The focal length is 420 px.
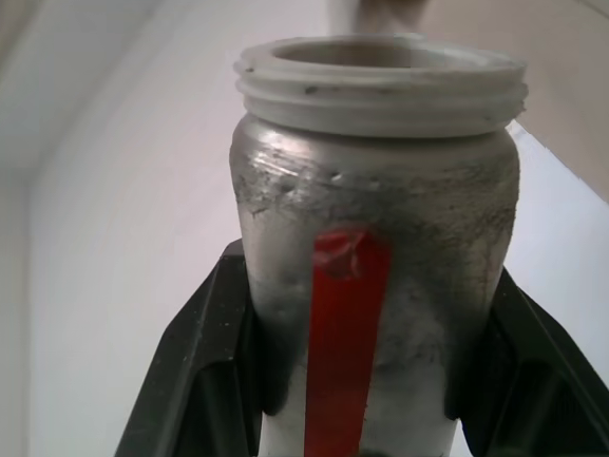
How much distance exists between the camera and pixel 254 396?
0.222 ft

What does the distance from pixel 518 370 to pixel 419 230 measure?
2.6 cm

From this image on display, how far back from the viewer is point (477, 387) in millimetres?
69

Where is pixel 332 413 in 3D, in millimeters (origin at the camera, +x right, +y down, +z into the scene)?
(5, 30, 67)

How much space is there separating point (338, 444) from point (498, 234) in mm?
44

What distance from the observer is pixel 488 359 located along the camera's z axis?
2.60 inches

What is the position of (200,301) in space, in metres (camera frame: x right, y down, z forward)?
(-0.018, 0.012, 0.071)

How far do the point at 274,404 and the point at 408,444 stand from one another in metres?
0.025

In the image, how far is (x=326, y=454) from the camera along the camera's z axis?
0.072 metres

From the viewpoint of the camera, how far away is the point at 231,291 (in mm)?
69

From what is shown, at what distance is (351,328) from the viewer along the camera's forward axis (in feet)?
0.192

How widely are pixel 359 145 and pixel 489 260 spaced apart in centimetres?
2.6

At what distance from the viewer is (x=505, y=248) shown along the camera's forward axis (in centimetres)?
6.2

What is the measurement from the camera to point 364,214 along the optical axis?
0.179 feet

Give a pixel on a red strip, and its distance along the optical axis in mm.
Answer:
[342, 344], 60 mm

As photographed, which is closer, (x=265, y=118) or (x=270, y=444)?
(x=265, y=118)
